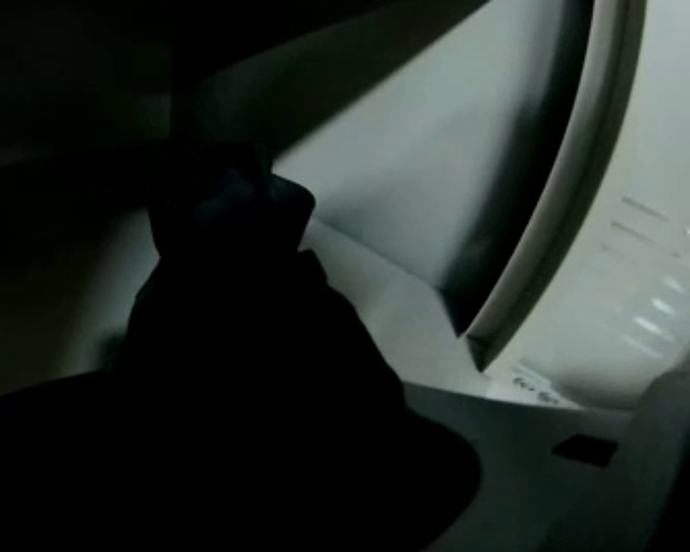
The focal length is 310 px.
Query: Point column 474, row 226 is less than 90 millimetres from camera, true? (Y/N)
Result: N.
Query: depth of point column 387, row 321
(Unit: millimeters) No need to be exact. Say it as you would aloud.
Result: One hundred eighty-four millimetres.
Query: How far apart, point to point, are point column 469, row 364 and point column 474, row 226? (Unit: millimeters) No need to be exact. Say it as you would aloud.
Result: Seventy-seven millimetres.
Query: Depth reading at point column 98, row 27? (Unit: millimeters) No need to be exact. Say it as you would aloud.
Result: One hundred eighty-three millimetres.
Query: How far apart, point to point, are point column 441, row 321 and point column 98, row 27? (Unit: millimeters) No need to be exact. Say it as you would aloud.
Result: Four hundred five millimetres.
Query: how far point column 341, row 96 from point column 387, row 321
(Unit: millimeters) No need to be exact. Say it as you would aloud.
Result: One hundred fifty-one millimetres.
